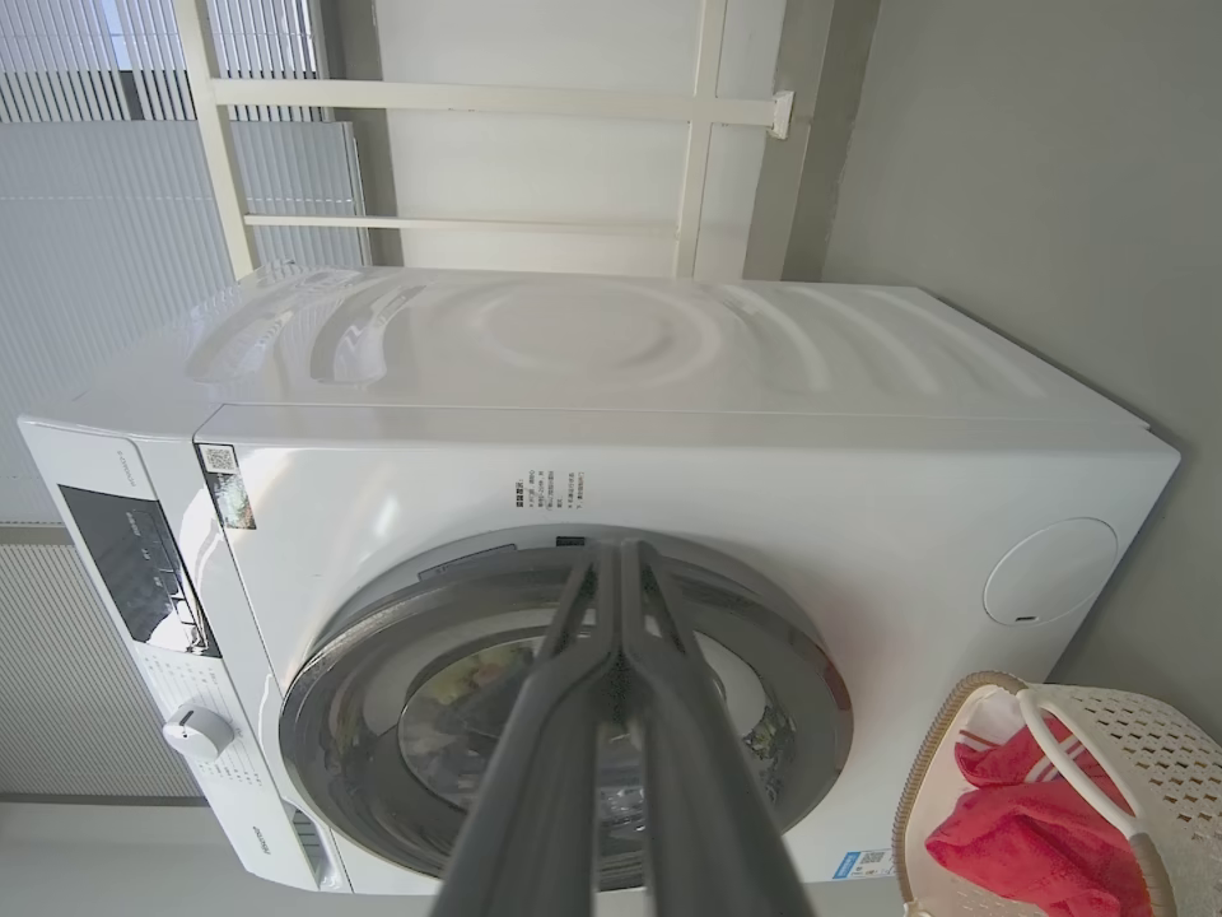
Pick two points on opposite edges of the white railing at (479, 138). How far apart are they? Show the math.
True size ≈ 77.5 cm
Endpoints: (201, 138), (710, 138)
Size in the image = 710 − 201 = 509 px
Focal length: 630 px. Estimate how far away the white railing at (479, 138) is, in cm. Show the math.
Depth = focal length × true size / size in the image = 630 × 77.5 / 509 = 95.9 cm
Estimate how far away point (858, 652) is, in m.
0.487
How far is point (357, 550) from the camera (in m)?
0.422
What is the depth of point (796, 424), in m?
0.424
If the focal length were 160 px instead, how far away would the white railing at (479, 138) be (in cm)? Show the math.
Depth = focal length × true size / size in the image = 160 × 77.5 / 509 = 24.4 cm
